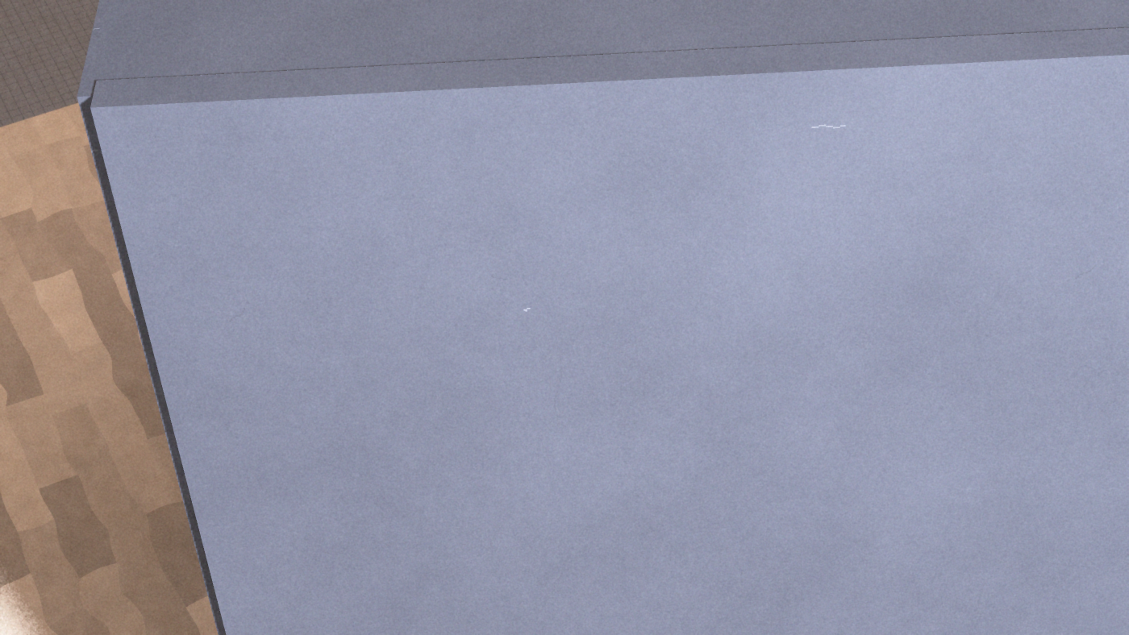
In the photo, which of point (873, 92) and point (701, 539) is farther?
point (701, 539)

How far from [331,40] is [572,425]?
11.4 cm

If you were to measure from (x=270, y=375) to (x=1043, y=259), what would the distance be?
0.586 feet

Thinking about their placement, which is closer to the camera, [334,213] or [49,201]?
[334,213]

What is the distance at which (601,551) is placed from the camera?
0.508m

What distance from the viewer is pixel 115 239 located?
0.434 meters

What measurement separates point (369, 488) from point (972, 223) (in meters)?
0.161

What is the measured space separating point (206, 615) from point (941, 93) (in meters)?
0.520

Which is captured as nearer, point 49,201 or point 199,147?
point 199,147

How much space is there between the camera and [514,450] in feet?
1.575

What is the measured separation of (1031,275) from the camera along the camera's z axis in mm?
445

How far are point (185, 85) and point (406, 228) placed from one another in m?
0.057

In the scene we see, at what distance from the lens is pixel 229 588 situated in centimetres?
51.3

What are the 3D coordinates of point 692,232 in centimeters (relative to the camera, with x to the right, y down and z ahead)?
(2.8, -1.9, 43.3)

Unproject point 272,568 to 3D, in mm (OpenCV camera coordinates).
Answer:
(-75, 65, 508)

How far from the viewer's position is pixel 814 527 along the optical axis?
1.655 feet

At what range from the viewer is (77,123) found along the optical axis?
1.089 meters

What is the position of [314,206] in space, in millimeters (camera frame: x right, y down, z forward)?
(-54, -24, 424)

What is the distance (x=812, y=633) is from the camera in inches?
21.09

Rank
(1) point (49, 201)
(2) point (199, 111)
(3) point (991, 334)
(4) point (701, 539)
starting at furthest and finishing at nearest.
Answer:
1. (1) point (49, 201)
2. (4) point (701, 539)
3. (3) point (991, 334)
4. (2) point (199, 111)

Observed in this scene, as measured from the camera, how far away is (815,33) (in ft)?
1.355

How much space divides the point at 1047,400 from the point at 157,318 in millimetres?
211

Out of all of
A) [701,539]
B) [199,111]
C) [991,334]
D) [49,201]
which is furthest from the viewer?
[49,201]
